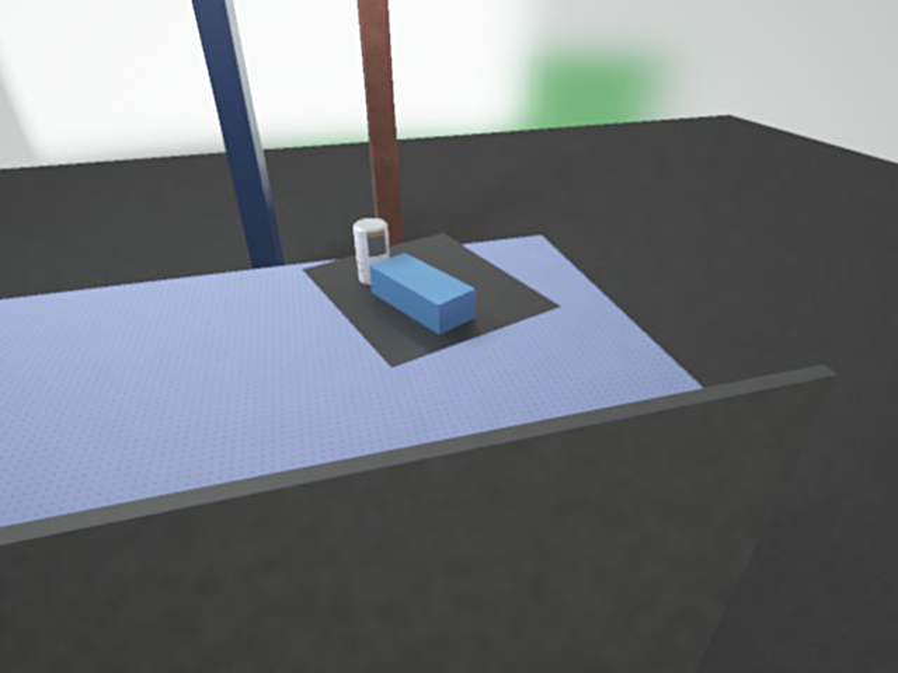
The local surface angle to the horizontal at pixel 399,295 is 90 deg.
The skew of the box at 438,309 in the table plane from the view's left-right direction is 49 deg.
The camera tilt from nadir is 57 deg.
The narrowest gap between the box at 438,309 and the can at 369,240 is 1 cm.
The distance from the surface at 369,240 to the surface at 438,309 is 23 cm.
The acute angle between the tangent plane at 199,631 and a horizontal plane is 90 deg.
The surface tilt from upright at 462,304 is 0 deg.
